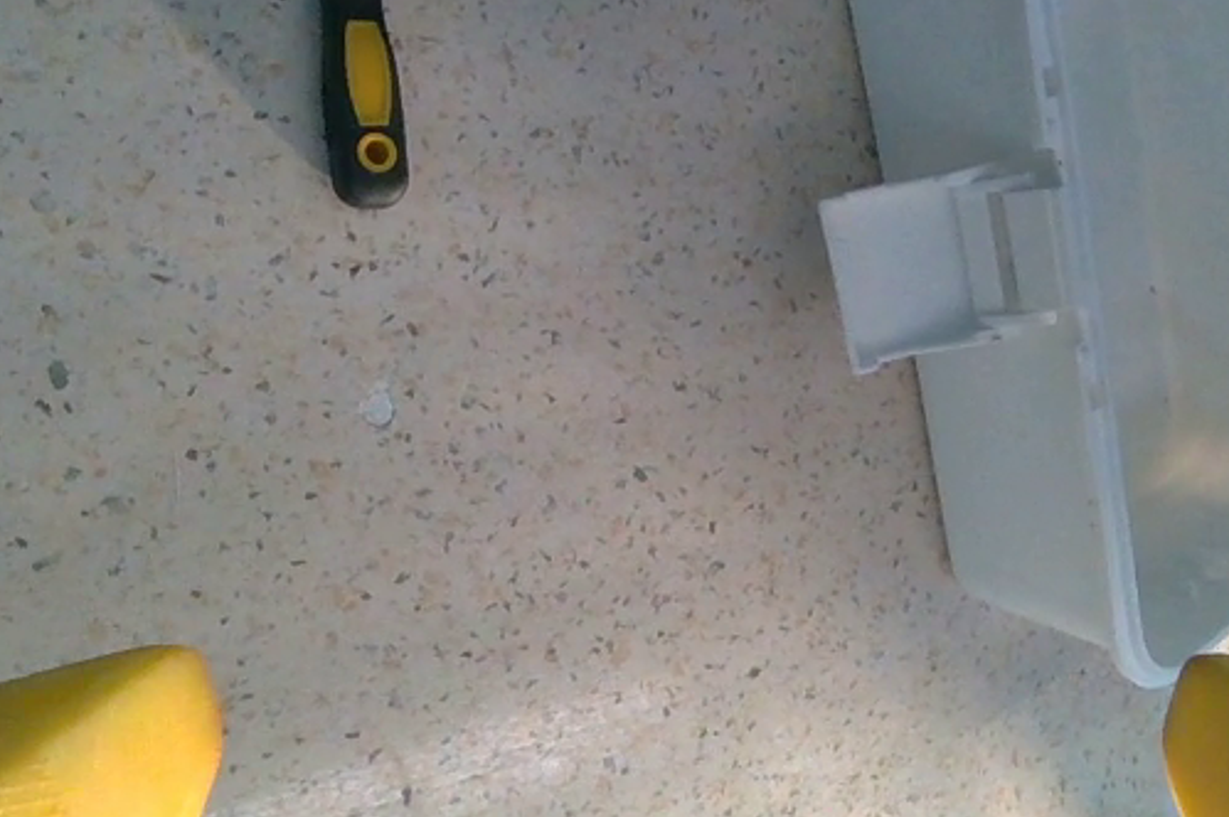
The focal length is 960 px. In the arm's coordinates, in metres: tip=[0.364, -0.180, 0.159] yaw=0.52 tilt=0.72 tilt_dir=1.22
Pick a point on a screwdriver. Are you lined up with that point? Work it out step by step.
Screwdriver: pixel (365, 126)
Where the gripper would land if lowered vertically: (328, 487)
Offset right in the image: about 0.005 m
Offset up in the image: about 0.079 m
Image right, in the arm's axes = (cos(yaw), sin(yaw)) = (cos(0.52), sin(0.52)) = (0.868, 0.497)
Image up, in the arm's axes = (-sin(yaw), cos(yaw)) = (-0.497, 0.868)
Move = offset right * image right + offset up * image up = 0.005 * (0.868, 0.497) + 0.079 * (-0.497, 0.868) = (-0.035, 0.071) m
Target = tip + move = (0.364, -0.180) + (-0.035, 0.071) = (0.329, -0.109) m
Length of the move = sqrt((-0.035)^2 + 0.071^2) = 0.079 m
Lined up (within 0.02 m)? 0.079 >= 0.02, so no
